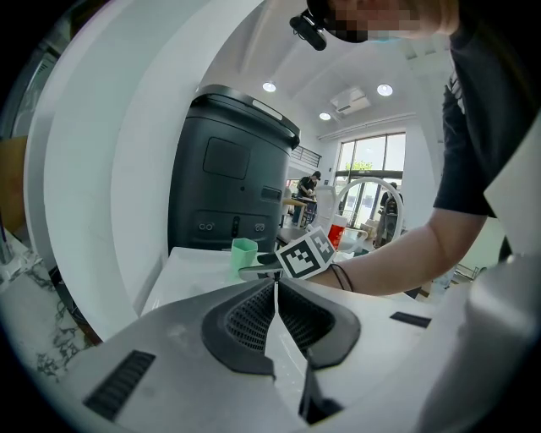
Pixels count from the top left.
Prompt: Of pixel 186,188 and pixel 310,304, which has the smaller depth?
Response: pixel 310,304

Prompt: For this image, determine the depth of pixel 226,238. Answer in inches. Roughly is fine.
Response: 19

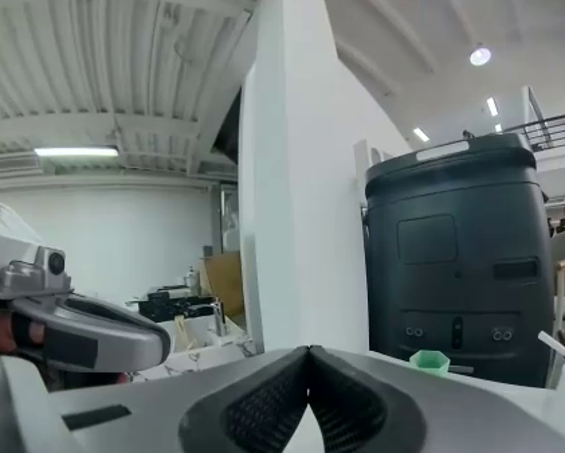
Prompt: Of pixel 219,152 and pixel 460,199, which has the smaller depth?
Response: pixel 460,199

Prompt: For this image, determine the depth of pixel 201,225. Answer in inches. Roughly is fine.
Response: 146

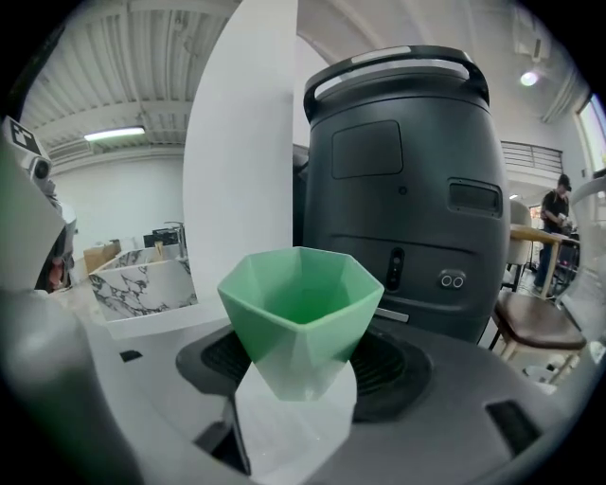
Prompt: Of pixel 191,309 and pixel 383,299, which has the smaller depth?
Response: pixel 191,309

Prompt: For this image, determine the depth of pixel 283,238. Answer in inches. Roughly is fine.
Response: 14

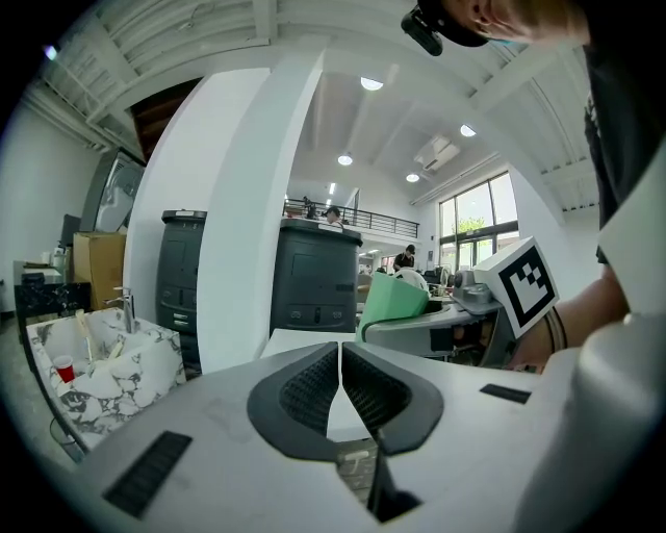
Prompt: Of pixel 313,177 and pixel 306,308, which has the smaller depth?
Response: pixel 306,308

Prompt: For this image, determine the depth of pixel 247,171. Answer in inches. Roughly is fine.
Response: 17

